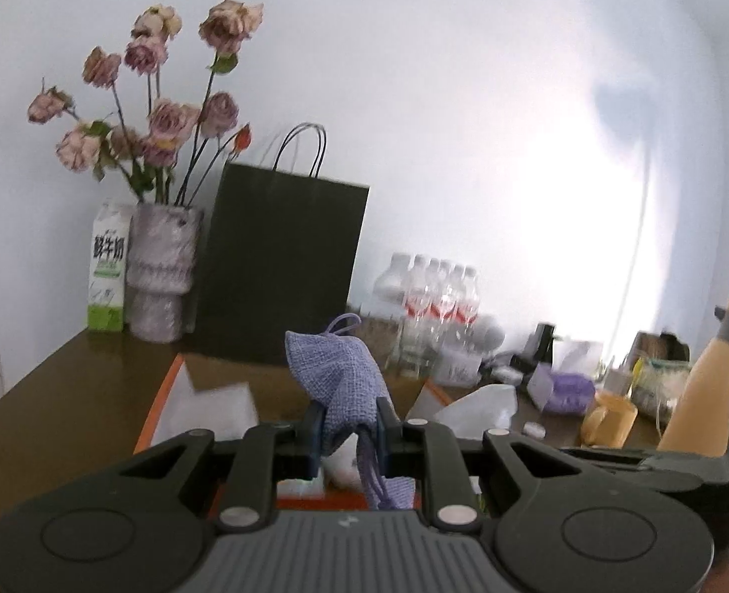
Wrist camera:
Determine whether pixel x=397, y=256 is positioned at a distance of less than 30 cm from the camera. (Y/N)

N

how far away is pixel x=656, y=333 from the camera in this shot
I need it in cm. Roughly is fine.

108

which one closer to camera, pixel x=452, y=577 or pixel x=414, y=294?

pixel x=452, y=577

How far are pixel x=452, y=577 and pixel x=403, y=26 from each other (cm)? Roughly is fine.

90

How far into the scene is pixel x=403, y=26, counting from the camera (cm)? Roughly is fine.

66

